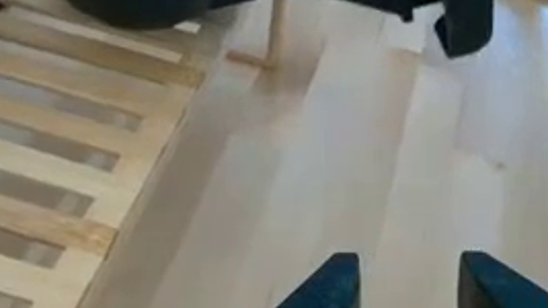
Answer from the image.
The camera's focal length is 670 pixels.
The surface at (105, 249) lies at roughly 286 mm from the camera.
The surface at (181, 33) sits 382 mm from the camera.
Between the surface at (109, 208) and the surface at (411, 241), the one lying at greater depth is the surface at (411, 241).
Measured in 3D, the distance from the surface at (181, 33) to the surface at (122, 261) is 179 mm.
The Euclidean distance from the surface at (411, 241) to the surface at (105, 249) measures 292 mm.
